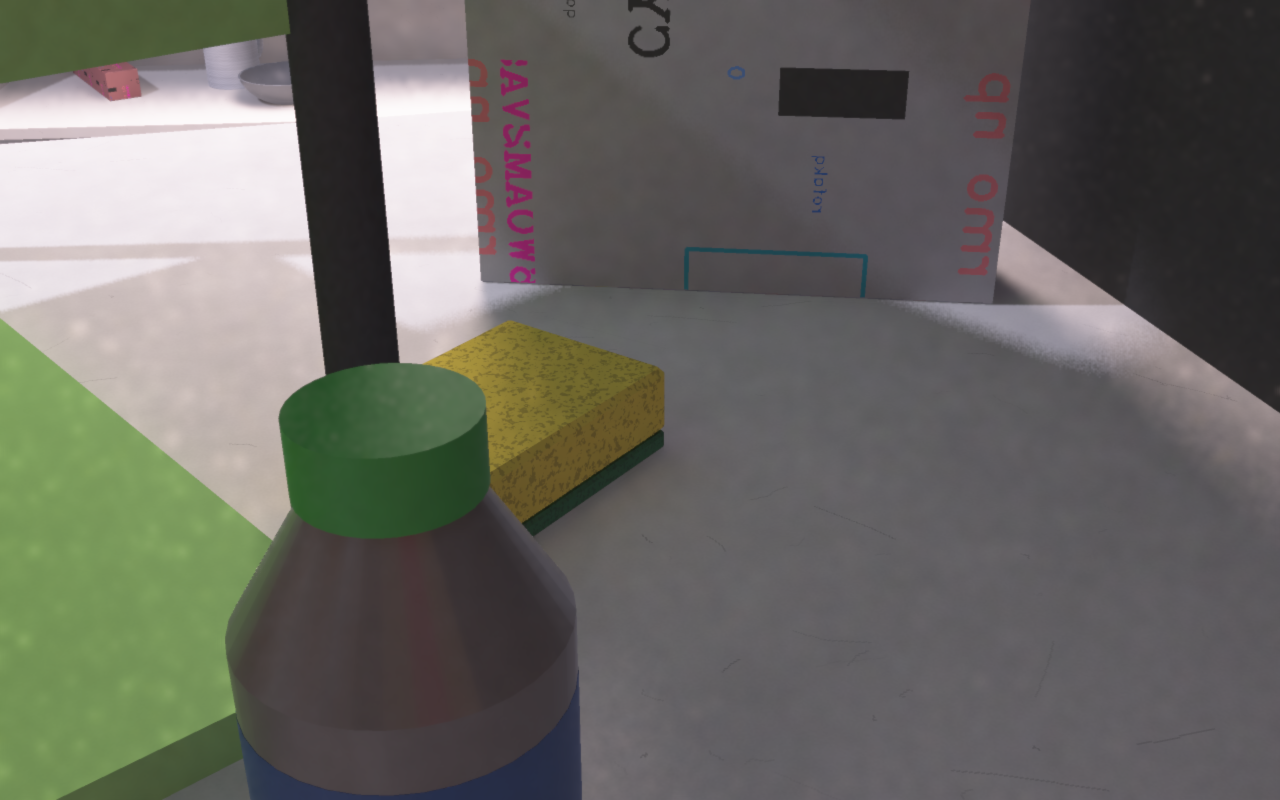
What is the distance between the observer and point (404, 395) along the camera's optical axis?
20.7 cm

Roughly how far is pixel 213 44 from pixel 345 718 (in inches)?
5.01

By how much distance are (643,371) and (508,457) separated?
2.53 inches

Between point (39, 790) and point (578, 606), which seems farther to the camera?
point (578, 606)

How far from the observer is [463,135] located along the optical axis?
0.740m

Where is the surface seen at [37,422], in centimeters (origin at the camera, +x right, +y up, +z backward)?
(-18.5, -0.7, -42.8)

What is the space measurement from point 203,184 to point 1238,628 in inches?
19.92

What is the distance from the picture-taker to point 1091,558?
0.385 m

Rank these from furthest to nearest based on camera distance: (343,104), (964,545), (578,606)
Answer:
(964,545), (578,606), (343,104)

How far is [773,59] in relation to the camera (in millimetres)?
506

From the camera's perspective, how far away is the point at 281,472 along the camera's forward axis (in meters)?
0.427

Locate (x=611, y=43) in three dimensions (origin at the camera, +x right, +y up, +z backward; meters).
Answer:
(-0.010, 0.131, -0.510)

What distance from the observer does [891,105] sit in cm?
50.9

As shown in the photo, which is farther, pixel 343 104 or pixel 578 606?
pixel 578 606

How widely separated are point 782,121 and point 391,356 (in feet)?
0.864

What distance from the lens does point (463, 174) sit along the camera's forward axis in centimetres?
68.2

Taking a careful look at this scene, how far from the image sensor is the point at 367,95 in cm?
26.8
